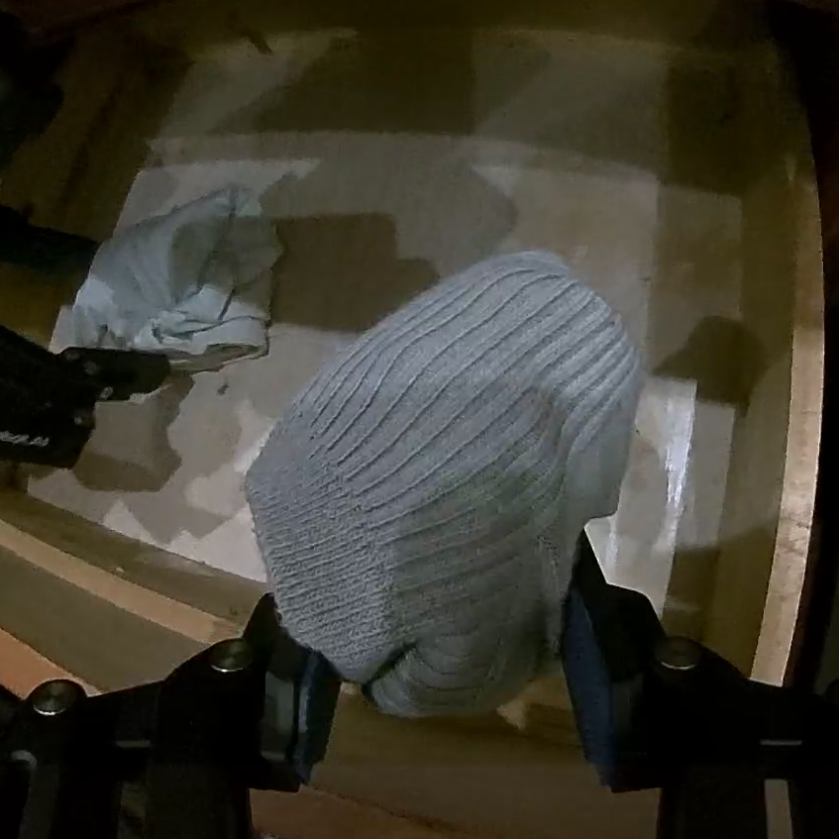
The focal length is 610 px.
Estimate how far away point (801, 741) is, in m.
0.065
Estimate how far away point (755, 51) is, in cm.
20.4
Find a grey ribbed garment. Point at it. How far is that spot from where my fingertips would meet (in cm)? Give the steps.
Where the fingertips would meet: at (461, 552), depth ≈ 12.9 cm
Grey ribbed garment: at (446, 465), depth ≈ 8.8 cm
Ahead = object depth − fingertip depth = 8.8 − 12.9 = -4.1 cm
Right of the fingertips ≈ -0.3 cm
Down from the fingertips ≈ -2.5 cm
Total distance = √(ahead² + right² + down²) = √((-4.1)² + (-0.3)² + (-2.5)²) = 4.8 cm
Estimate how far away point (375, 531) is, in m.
0.088
